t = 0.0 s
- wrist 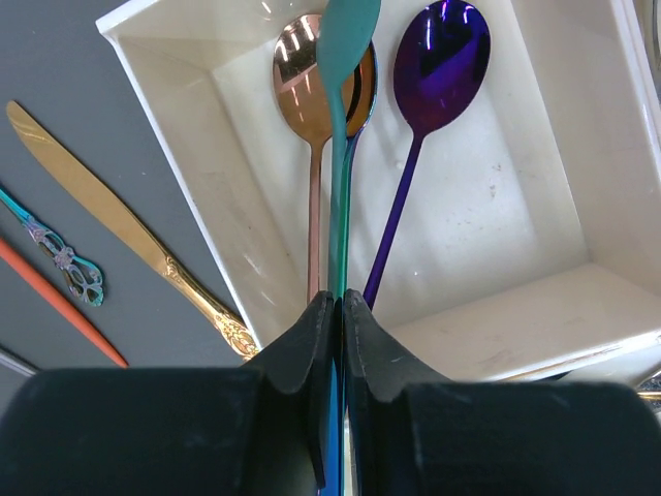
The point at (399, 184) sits 7.6 inches from the camera.
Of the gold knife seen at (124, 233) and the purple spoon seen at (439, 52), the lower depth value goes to the purple spoon.
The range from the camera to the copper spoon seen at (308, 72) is 7.1 inches.
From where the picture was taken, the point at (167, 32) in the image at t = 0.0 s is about 5.7 inches away.
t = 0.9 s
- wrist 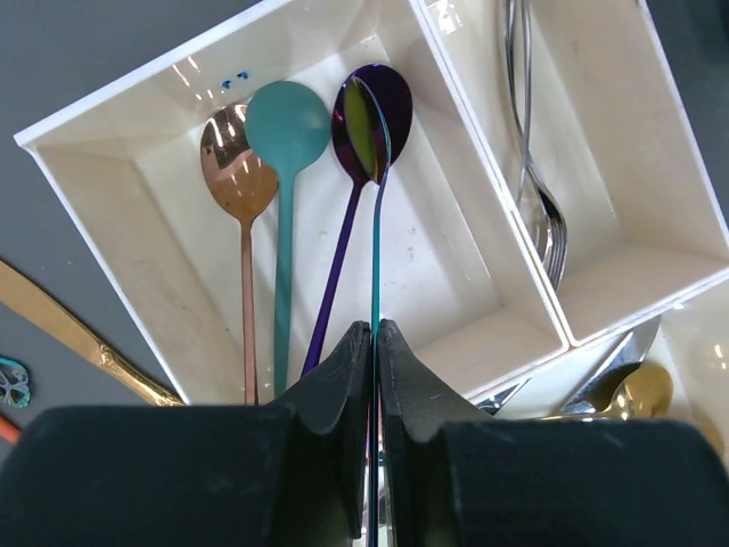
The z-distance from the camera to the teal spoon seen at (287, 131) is 8.4 inches.
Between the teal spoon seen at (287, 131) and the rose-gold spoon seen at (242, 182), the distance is 1.3 inches.
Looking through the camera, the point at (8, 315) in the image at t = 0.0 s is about 10.0 inches away.
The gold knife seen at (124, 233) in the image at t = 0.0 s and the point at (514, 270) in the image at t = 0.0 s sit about 8.3 inches from each other.
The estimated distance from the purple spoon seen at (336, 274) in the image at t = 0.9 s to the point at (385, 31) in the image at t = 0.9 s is 4.5 inches.
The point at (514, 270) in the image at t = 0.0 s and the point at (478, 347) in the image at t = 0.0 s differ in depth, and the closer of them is the point at (478, 347) in the image at t = 0.0 s.
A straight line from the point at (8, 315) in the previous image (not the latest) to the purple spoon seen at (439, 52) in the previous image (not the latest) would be 11.5 inches long.
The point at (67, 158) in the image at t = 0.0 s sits 8.7 inches from the camera.
